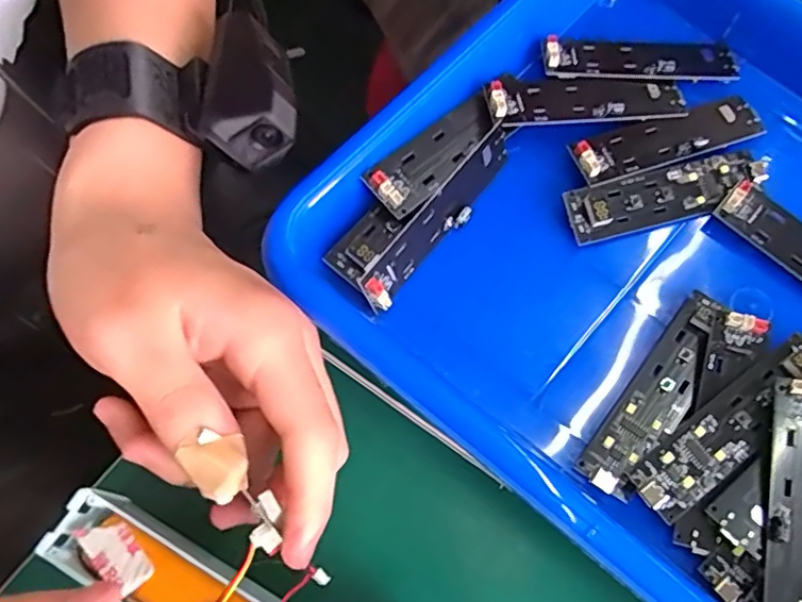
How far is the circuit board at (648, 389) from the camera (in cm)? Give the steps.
Edges: (719, 305), (597, 488)
Real size ≈ 8.6 cm
Apparent size = √((719 − 597)² + (488 − 305)²) = 220 px
Focal length ≈ 630 px
Distance = focal length × real size ÷ apparent size = 630 × 8.6 ÷ 220 = 24.6 cm
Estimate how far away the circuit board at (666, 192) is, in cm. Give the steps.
Edges: (567, 220), (766, 172)
Real size ≈ 8.8 cm
Apparent size = √((766 − 567)² + (220 − 172)²) = 205 px
Distance = focal length × real size ÷ apparent size = 630 × 8.8 ÷ 205 = 27.0 cm
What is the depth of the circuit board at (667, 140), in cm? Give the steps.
Edges: (575, 165), (757, 114)
Real size ≈ 8.3 cm
Apparent size = √((757 − 575)² + (165 − 114)²) = 189 px
Distance = focal length × real size ÷ apparent size = 630 × 8.3 ÷ 189 = 27.7 cm
